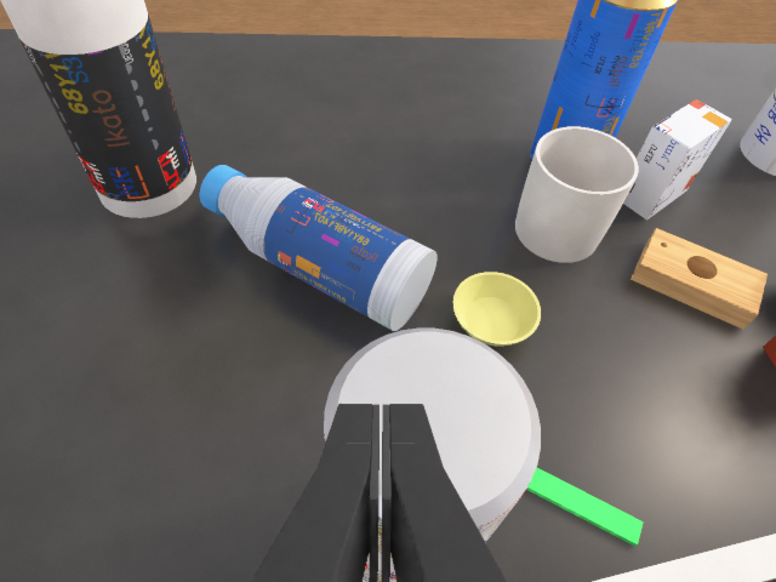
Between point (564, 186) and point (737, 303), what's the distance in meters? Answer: 0.127
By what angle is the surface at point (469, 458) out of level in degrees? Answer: 0
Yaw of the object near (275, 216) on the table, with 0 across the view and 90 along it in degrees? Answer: 32
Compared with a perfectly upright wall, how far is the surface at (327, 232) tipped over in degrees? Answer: 71
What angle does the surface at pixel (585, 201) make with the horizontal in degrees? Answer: 90
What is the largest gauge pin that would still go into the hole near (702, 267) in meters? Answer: 0.018
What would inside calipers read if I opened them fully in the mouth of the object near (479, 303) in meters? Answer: 0.047
